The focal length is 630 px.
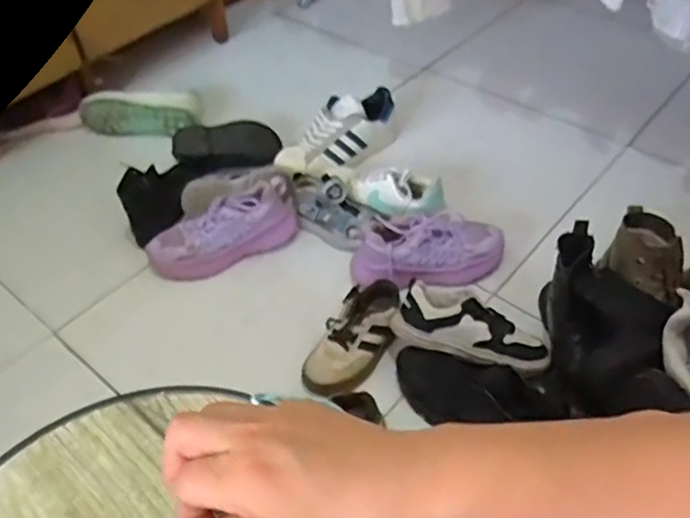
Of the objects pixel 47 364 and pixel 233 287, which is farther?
pixel 233 287

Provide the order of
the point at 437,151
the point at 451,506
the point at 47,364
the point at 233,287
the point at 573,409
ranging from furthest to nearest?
1. the point at 437,151
2. the point at 233,287
3. the point at 47,364
4. the point at 573,409
5. the point at 451,506

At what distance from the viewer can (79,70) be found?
4.473ft

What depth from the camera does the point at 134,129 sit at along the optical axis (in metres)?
1.359

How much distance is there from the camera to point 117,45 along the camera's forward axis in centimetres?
150.1

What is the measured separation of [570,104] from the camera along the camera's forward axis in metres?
1.338

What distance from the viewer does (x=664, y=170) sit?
4.001 feet

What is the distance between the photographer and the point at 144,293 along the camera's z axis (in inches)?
42.03

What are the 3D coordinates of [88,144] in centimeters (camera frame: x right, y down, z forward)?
(-55.0, -24.6, 136.0)

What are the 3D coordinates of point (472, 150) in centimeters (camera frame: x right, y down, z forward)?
(29.7, -25.1, 147.1)

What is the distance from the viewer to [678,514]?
0.282 metres

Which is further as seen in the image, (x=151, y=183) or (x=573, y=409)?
(x=151, y=183)

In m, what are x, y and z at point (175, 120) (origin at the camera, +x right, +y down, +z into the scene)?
(-0.355, -0.290, 1.329)

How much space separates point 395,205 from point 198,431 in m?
0.818

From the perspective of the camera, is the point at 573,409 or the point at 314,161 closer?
the point at 573,409

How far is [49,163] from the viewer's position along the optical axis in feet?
4.345

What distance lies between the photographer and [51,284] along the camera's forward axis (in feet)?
3.539

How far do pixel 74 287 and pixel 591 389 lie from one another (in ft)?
2.687

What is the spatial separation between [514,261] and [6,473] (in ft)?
3.046

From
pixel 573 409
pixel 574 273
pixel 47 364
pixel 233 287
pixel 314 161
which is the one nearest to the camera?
pixel 573 409

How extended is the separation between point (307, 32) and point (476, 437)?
152.9 centimetres

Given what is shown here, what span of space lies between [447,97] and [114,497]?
1245mm

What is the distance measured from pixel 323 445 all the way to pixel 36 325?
34.86 inches
